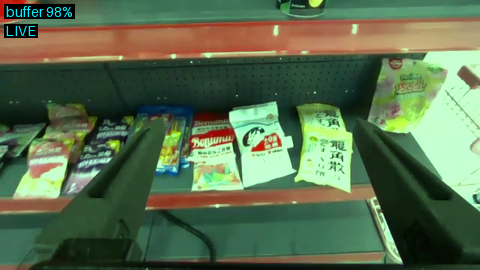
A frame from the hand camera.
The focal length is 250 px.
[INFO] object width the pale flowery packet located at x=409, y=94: 0.16 meters
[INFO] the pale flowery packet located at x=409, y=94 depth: 0.67 meters
